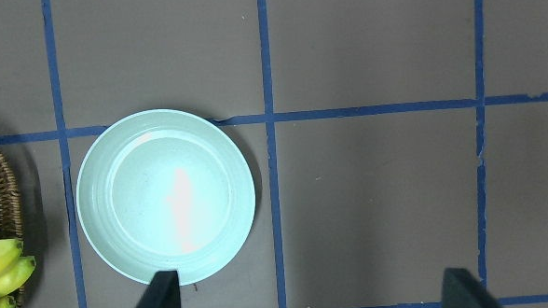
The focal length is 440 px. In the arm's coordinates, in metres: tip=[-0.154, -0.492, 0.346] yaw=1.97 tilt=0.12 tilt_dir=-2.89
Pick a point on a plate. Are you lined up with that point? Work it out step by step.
Plate: at (166, 189)
Going straight down, the gripper lands at: (291, 180)
Gap right in the image: about -0.142 m
Gap up in the image: about -0.008 m
Image right, in the arm's axes = (cos(yaw), sin(yaw)) = (cos(1.97), sin(1.97)) = (-0.389, 0.921)
Image up, in the arm's axes = (-sin(yaw), cos(yaw)) = (-0.921, -0.389)
Move = gap right * image right + gap up * image up = -0.142 * (-0.389, 0.921) + (-0.008) * (-0.921, -0.389) = (0.063, -0.128) m
Goal = tip + move = (-0.154, -0.492) + (0.063, -0.128) = (-0.091, -0.620) m
Length of the move = sqrt(0.063^2 + (-0.128)^2) = 0.143 m
Lined up (within 0.02 m)? 0.143 >= 0.02, so no
